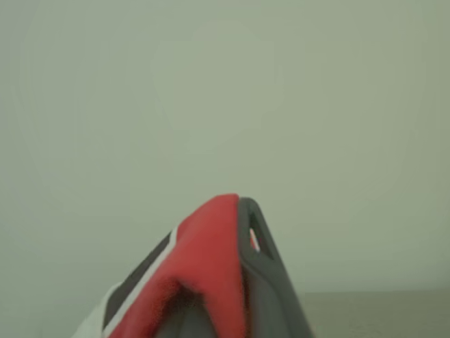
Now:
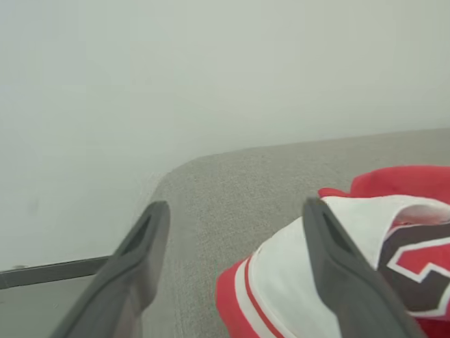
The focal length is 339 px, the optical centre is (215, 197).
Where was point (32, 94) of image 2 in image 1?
[67, 234]
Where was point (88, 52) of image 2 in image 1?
[118, 208]
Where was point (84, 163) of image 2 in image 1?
[94, 292]
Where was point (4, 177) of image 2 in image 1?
[23, 297]
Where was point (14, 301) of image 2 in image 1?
out of view
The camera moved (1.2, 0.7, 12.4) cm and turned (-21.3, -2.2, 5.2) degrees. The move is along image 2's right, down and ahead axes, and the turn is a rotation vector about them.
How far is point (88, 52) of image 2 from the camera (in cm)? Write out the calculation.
In image 1: (118, 208)
Lens distortion: small
With the camera's turn undone = (118, 208) rotated by (21.3, 2.2, -5.2) degrees = (123, 87)
Disparity in x = 123 - 88 = 35 px
Pixels from centre = 123 - 215 = -92 px
Depth = (focal length · move right - pixels from centre · move ahead) / disparity = (339 · 1.2 - (-92) · 12.4) / 35 = (406.8 - (-1140.8)) / 35 = 1547.6 / 35 = 44.2 cm
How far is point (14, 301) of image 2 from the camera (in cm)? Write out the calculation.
In image 1: out of view, so can't triangulate
Depth ≈ 61.9 cm
